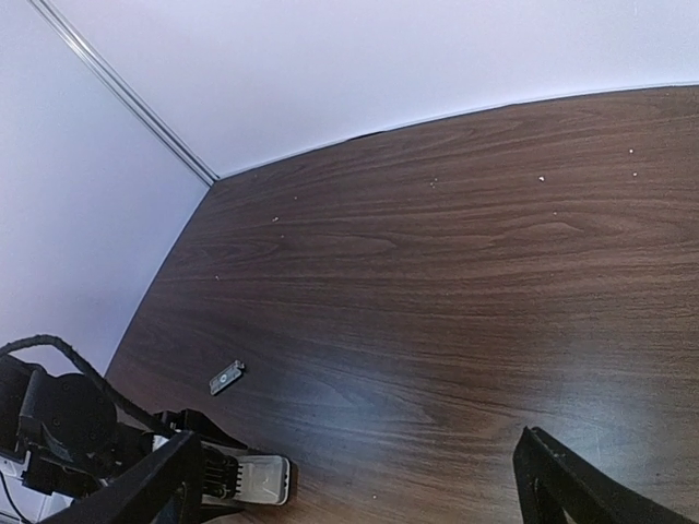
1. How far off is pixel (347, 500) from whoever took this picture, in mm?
274 mm
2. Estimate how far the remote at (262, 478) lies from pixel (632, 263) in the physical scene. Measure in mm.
390 mm
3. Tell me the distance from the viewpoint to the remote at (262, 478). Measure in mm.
304 mm
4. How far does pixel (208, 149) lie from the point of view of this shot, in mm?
863 mm
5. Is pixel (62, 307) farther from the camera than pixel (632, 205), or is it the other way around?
pixel (62, 307)
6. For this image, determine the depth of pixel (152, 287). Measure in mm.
739 mm
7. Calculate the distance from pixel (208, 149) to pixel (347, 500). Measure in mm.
848 mm
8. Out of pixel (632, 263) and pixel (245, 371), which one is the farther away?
pixel (245, 371)
